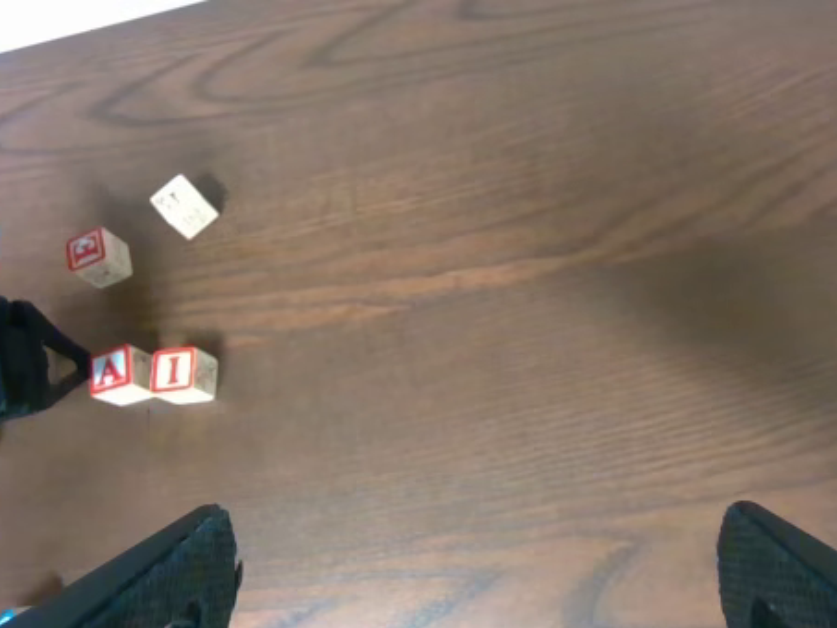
Prompt: Suppose a sheet of paper hides the photo's right half. Would most of the plain pale block at pixel 181,204 be hidden?
Response: no

Prompt: To move the cube at pixel 98,252 to the centre of the picture, should it be slid left or right?
Response: right

Prompt: During a right-to-left gripper sweep in the camera's view, is the cube at pixel 98,252 reached before or after the gripper's present spot?
Response: after

